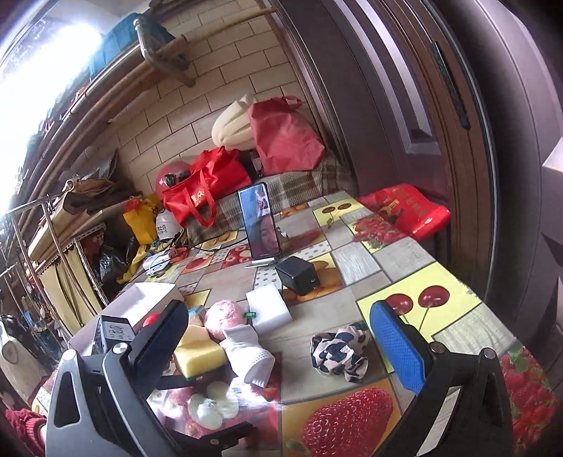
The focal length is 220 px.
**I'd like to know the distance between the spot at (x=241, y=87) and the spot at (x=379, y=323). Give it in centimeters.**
127.6 centimeters.

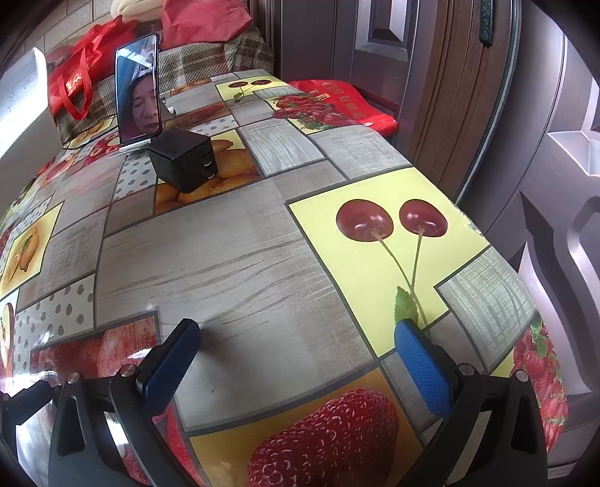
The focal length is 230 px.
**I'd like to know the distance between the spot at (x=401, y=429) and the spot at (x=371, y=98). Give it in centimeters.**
66.3 centimeters.

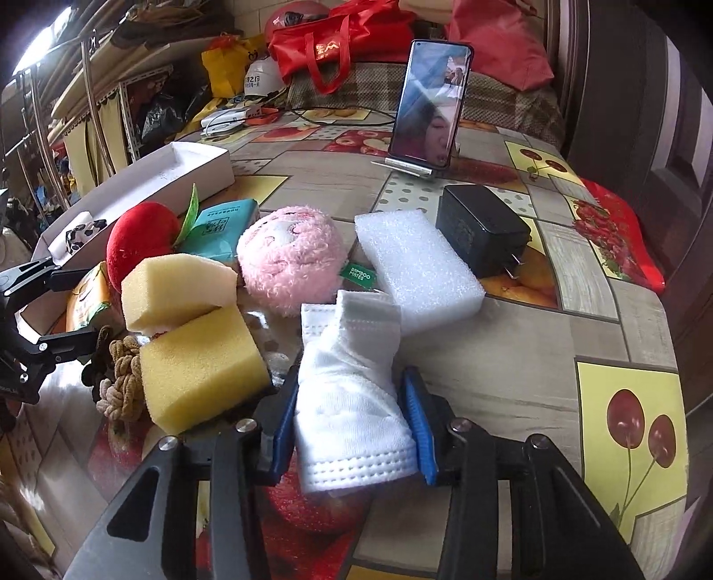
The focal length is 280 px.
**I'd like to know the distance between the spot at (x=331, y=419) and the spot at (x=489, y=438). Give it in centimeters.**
4.9 centimeters.

